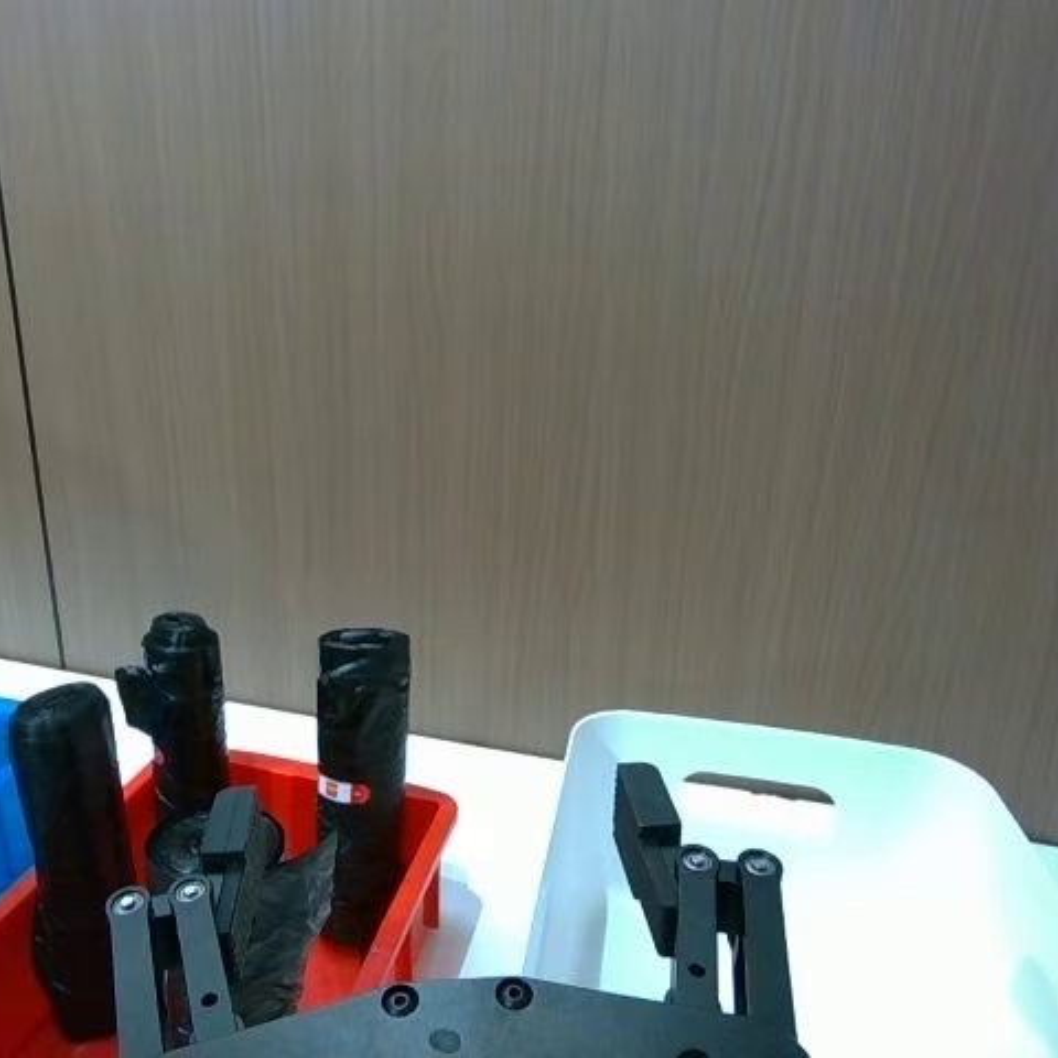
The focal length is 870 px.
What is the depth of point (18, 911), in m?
0.383
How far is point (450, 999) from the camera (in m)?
0.102
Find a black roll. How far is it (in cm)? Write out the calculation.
Pixel: (62, 737)
Opposite edges: (36, 866), (128, 856)
Span in the image = sqrt((128 - 36)**2 + (866 - 856)**2) = 93 px
Real span ~ 3.8 cm
Depth = focal length * real span / span in the image = 870 * 3.8 / 93 = 35.5 cm
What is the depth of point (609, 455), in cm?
55.3
